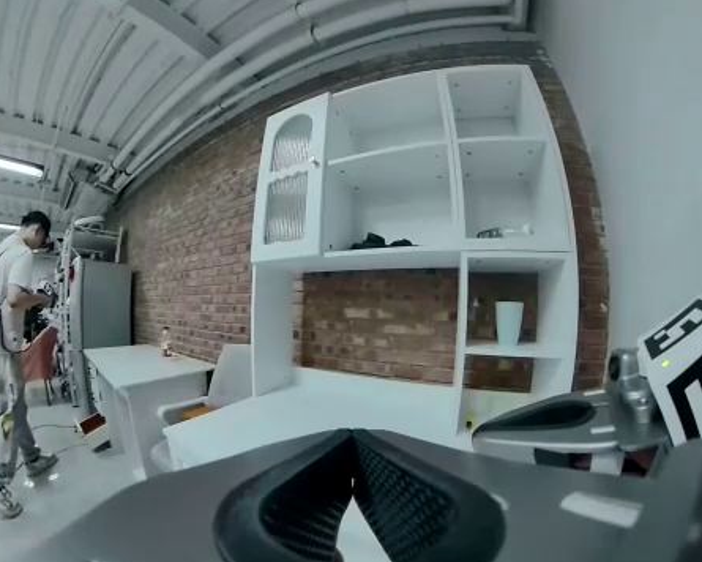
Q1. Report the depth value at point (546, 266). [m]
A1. 0.56 m

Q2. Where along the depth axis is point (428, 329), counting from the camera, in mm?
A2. 891 mm

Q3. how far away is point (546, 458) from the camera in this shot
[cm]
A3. 9 cm

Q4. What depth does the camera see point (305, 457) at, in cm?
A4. 7 cm

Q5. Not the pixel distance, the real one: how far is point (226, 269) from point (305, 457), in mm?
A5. 1522 mm

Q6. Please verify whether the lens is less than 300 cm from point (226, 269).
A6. yes

